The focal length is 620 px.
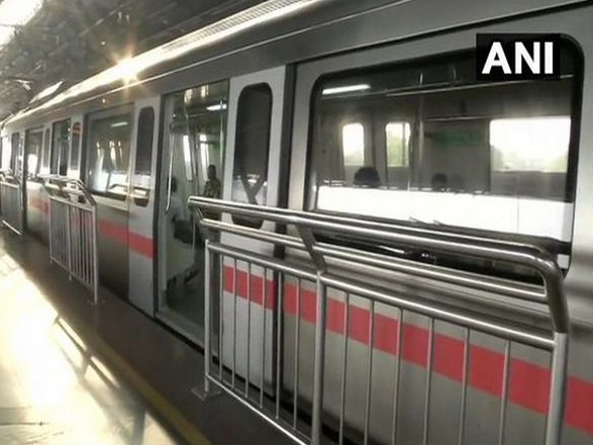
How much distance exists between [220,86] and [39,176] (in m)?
4.48

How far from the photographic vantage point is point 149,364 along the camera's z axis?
4278 millimetres

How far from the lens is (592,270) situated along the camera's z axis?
186 centimetres

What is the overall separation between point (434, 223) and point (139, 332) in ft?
10.7

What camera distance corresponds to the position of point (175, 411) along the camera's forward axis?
3.50 metres

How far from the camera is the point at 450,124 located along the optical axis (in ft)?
7.95

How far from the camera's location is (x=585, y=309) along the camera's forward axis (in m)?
1.87

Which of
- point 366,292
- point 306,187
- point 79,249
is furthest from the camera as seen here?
point 79,249

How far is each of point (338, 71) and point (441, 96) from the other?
64cm

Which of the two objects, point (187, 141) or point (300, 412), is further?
point (187, 141)

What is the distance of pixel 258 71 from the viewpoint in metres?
3.56

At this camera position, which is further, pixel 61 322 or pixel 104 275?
pixel 104 275

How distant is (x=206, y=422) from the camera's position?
336 cm

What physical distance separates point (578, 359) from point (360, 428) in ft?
4.15

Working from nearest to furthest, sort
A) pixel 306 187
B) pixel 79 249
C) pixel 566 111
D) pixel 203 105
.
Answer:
pixel 566 111, pixel 306 187, pixel 203 105, pixel 79 249

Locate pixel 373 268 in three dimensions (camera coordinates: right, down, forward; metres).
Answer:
(0.34, 0.20, 2.73)

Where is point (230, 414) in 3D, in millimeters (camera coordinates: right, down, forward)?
(-369, 1076, 3476)

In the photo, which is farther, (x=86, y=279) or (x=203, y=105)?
(x=86, y=279)

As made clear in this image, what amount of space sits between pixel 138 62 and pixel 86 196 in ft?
4.58

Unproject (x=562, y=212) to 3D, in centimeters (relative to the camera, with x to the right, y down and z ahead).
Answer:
(86, -3, 200)

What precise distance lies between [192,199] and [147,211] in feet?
6.18

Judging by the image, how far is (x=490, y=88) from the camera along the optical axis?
7.37ft

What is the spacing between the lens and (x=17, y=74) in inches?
642
